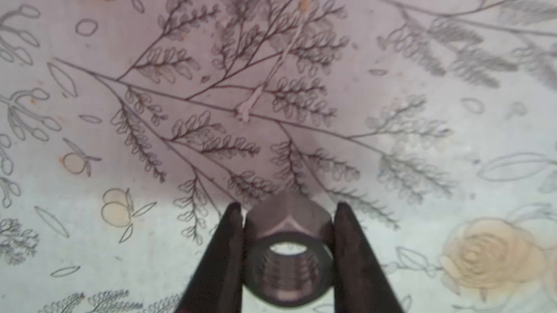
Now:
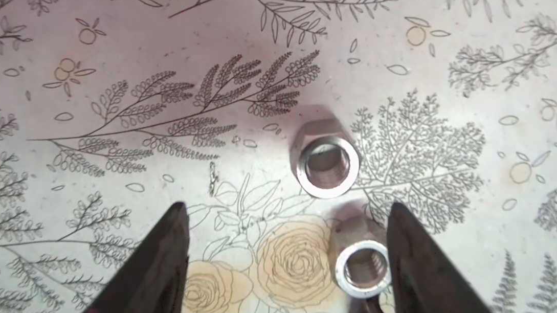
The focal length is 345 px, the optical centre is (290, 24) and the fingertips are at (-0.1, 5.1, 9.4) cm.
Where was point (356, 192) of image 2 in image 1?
out of view
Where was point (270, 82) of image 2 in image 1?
out of view
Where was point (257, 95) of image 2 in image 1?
out of view
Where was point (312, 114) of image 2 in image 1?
out of view
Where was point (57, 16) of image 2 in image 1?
out of view
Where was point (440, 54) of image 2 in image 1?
out of view
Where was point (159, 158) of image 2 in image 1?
[521, 79]
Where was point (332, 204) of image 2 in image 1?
out of view
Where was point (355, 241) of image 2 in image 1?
out of view
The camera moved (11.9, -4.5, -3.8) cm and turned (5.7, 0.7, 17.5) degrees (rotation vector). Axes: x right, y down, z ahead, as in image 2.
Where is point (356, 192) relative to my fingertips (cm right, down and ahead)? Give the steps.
Same point in image 1: out of view, so can't triangulate
Depth by eye ≈ 14.1 cm
Right of the camera ≈ 2.7 cm
Down from the camera ≈ 6.4 cm
Offset = (right, down, depth) - fingertips = (2.7, 6.4, 14.1) - (-0.1, 5.1, 9.4) = (2.8, 1.3, 4.7) cm
Between the fingers? no
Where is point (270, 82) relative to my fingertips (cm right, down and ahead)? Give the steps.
Same point in image 1: out of view, so can't triangulate
Depth by eye ≈ 13.3 cm
Right of the camera = (x - centre x) * depth / focal length = (270 - 290) * 13.3 / 345 = -0.8 cm
Down from the camera = (y - centre y) * depth / focal length = (82 - 24) * 13.3 / 345 = 2.2 cm
Offset = (right, down, depth) - fingertips = (-0.8, 2.2, 13.3) - (-0.1, 5.1, 9.4) = (-0.7, -2.9, 3.9) cm
Between the fingers? no
